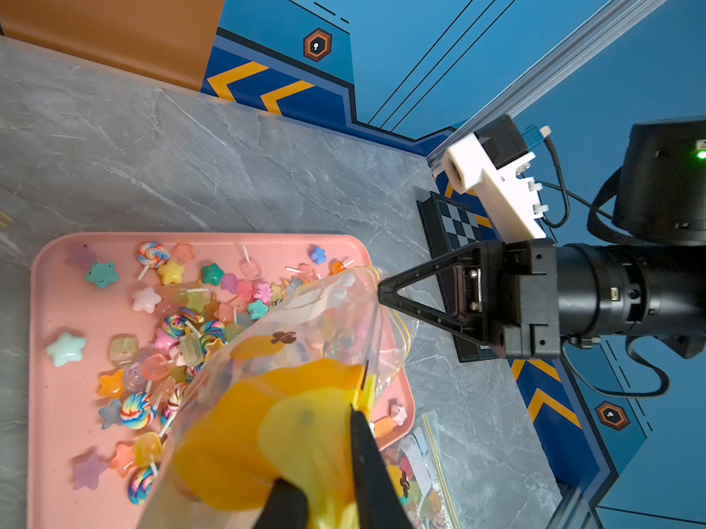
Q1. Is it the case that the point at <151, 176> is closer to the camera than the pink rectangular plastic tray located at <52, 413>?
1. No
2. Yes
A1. 1

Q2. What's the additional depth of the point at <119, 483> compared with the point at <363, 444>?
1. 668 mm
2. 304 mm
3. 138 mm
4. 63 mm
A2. 3

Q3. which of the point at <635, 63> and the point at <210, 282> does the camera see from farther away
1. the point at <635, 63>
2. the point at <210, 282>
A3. 1

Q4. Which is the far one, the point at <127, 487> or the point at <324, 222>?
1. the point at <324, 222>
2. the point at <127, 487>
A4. 1

